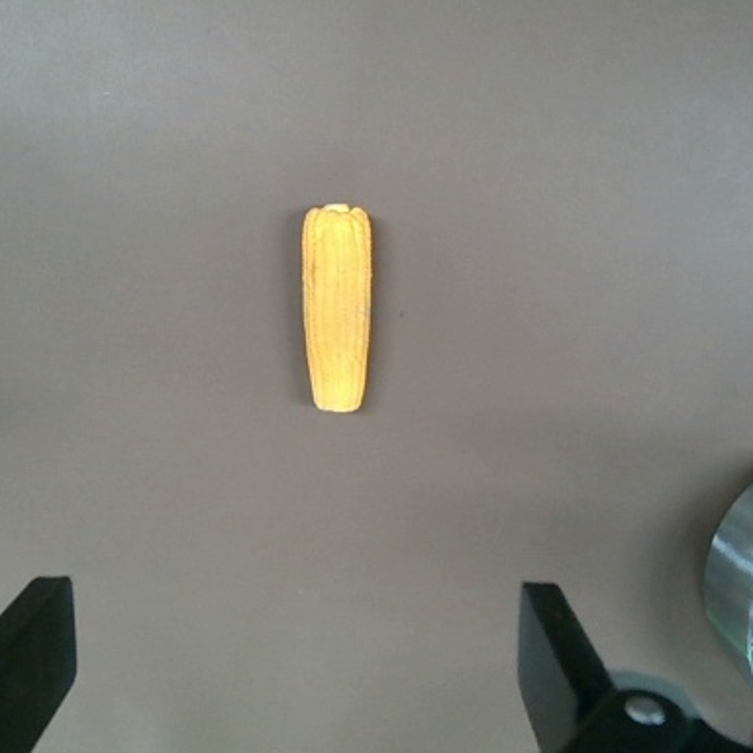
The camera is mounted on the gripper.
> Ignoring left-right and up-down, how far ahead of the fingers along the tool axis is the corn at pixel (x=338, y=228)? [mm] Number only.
393
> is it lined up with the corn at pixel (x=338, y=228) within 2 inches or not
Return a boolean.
False
